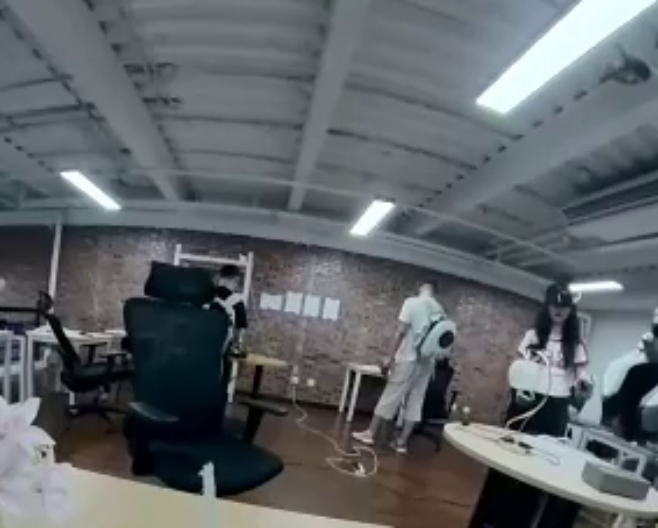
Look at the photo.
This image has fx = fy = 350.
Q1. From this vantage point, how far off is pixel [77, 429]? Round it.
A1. approximately 1.98 metres

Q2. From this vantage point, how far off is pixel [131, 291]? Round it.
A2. approximately 4.31 metres

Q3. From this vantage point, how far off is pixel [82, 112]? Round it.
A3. approximately 2.80 metres

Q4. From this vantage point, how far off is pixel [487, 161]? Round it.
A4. approximately 3.41 metres

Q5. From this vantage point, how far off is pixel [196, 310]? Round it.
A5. approximately 1.39 metres

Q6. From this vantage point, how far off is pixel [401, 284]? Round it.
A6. approximately 5.16 metres

